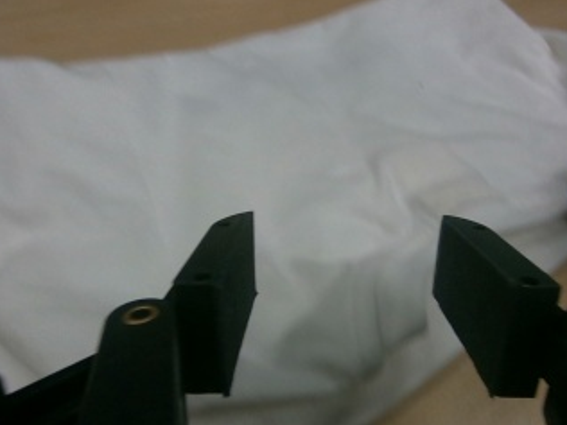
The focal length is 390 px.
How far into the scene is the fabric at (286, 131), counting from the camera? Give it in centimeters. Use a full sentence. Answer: Seen from the camera, the fabric at (286, 131) lies at a depth of 20.6 centimeters.
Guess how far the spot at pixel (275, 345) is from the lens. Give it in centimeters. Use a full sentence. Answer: The range from the camera to the spot at pixel (275, 345) is 13.1 centimeters.
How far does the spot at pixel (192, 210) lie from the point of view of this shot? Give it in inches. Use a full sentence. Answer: The depth of the spot at pixel (192, 210) is 6.7 inches.
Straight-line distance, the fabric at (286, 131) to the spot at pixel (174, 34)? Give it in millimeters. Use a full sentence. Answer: The Euclidean distance from the fabric at (286, 131) to the spot at pixel (174, 34) measures 137 millimeters.
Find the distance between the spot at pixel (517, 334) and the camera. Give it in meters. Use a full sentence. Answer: In this image, the depth of the spot at pixel (517, 334) is roughly 0.068 meters.
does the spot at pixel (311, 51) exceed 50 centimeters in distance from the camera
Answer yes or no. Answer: no
